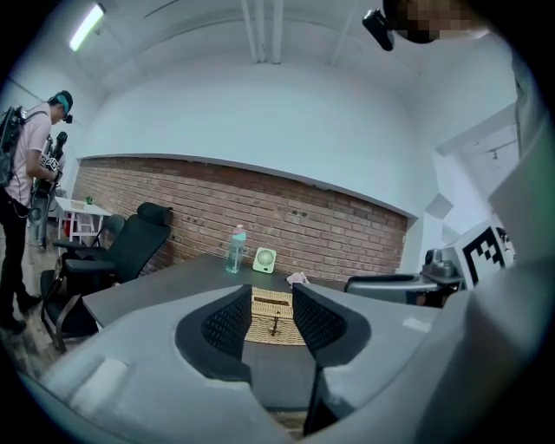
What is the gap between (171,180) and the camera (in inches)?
36.76

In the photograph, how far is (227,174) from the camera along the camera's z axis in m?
0.951

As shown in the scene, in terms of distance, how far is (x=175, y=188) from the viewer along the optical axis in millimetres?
931

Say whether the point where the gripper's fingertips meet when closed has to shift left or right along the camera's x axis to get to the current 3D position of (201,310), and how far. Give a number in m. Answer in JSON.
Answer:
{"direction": "left", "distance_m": 0.052}

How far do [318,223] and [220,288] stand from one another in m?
0.766

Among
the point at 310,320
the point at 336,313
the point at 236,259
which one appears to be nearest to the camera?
the point at 336,313

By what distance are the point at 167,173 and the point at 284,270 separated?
129.6 centimetres

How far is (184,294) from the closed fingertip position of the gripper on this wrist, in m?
0.470

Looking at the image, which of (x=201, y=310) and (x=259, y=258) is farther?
(x=259, y=258)

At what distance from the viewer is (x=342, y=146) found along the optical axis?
852mm

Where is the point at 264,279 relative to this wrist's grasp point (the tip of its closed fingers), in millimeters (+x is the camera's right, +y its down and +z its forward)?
(-79, 287, 600)

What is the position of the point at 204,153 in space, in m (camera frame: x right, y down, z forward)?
(-0.522, -0.482, 0.816)

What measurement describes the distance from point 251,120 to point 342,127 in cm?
71.7

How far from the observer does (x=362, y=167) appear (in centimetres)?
84.9

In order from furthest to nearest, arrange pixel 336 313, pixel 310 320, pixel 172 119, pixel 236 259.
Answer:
1. pixel 172 119
2. pixel 236 259
3. pixel 310 320
4. pixel 336 313

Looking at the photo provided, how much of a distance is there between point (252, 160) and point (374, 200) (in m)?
0.949

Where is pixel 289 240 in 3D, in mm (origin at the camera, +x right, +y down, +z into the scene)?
(92, 146, 937)

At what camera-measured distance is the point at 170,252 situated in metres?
0.894

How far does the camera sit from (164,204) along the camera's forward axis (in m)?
0.919

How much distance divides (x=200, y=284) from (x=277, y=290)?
1.166 feet

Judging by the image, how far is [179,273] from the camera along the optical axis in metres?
0.489

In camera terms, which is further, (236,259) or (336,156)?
(336,156)

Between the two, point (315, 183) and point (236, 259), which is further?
point (315, 183)

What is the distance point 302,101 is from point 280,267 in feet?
4.494

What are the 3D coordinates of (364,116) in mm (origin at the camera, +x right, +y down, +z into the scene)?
(815, -963, 881)

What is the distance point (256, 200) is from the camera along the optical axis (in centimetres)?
94.7

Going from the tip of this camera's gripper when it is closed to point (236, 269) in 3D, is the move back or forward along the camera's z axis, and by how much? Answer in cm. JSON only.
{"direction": "forward", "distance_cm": 60.2}
